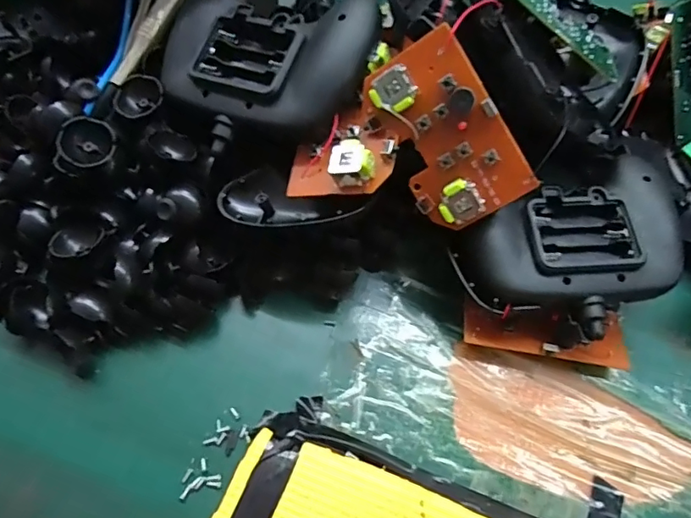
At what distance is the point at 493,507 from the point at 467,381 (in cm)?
6.5

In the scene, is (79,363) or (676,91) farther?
(676,91)

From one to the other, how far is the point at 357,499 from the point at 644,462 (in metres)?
0.158

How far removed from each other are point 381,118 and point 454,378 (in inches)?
5.84

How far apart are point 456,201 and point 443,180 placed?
15 millimetres

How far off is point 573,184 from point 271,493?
9.44 inches

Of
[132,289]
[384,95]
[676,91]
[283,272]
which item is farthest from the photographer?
[676,91]

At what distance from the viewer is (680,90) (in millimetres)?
355

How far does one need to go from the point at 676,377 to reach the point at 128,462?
0.308 m

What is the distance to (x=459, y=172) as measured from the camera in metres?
0.269

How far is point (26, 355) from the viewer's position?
291 mm

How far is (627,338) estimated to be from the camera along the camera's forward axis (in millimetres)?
315

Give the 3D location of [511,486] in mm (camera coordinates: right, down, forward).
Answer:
(86, 117, 272)

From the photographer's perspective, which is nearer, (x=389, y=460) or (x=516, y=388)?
(x=389, y=460)

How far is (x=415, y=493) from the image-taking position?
0.255 meters

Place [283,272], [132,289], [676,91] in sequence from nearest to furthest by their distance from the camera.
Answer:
[132,289], [283,272], [676,91]

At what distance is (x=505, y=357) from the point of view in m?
0.306

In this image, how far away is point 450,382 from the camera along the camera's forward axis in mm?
295

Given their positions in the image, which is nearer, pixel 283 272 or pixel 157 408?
pixel 157 408

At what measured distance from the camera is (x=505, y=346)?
298mm

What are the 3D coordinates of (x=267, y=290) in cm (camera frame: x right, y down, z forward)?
(-4.6, 1.9, 31.1)

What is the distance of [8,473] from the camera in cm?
26.1

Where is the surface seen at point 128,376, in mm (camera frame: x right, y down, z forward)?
(-120, 65, 291)
